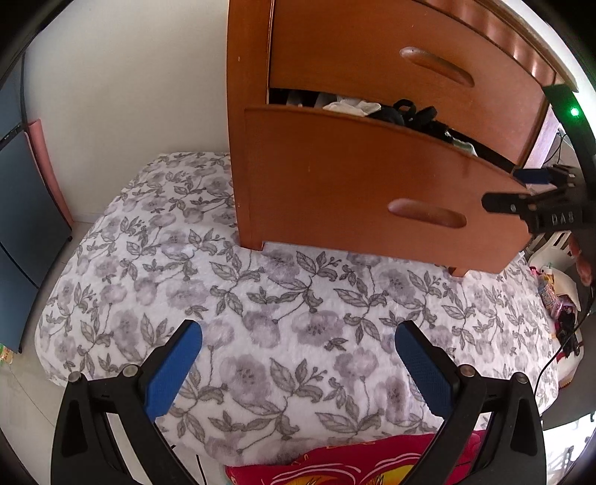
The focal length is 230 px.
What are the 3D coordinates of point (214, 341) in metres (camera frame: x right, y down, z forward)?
(-0.118, 0.121, 0.294)

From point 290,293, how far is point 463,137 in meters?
0.352

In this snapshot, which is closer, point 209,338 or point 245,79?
point 245,79

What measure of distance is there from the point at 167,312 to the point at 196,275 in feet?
0.271

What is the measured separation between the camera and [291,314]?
0.333 meters

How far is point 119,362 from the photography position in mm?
243

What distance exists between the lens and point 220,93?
500 mm

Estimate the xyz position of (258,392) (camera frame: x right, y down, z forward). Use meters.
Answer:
(-0.050, 0.177, 0.257)

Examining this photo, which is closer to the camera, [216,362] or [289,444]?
[289,444]

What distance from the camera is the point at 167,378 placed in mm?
71

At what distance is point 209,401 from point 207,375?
0.122 feet

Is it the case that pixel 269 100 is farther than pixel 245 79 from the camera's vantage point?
Yes

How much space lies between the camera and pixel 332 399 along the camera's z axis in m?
0.257

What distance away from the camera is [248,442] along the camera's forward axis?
209 millimetres

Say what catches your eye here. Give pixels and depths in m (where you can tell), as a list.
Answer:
- dark blue cabinet (22, 208)
- floral blanket (261, 299): 0.345 m
- red patterned cloth (335, 463)
- chest (335, 178)

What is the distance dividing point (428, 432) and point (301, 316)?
0.902ft

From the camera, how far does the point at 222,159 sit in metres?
0.603

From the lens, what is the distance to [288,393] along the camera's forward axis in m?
0.259
